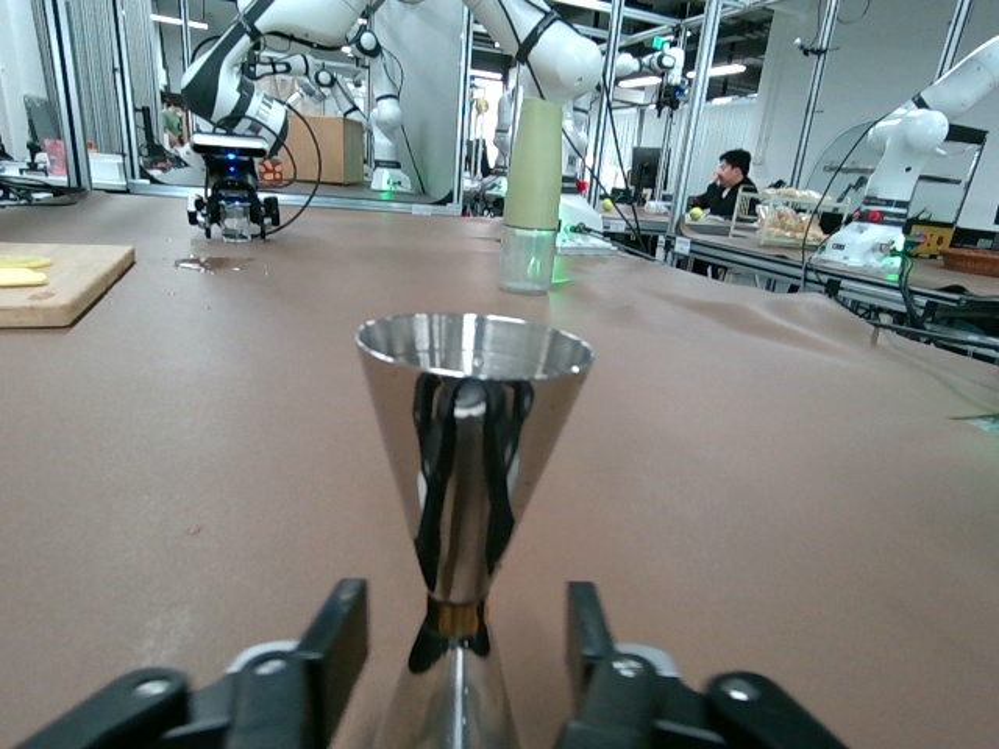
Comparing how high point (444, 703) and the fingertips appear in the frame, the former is lower.
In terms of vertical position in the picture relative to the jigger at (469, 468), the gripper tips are further down.
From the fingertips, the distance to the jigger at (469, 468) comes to 2.6 in.
